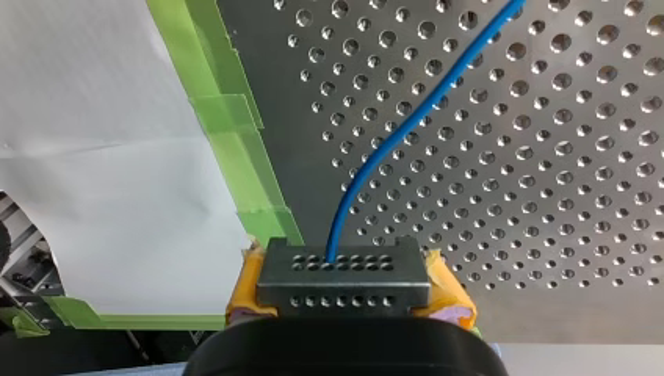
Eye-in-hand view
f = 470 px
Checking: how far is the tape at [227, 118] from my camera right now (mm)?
roughly 302mm
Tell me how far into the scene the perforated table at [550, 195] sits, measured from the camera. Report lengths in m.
roughly 0.284m
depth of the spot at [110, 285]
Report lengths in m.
roughly 0.477m
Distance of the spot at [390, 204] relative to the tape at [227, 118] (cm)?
roughly 12.0cm
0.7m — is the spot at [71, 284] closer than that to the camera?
yes
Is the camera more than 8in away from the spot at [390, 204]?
yes
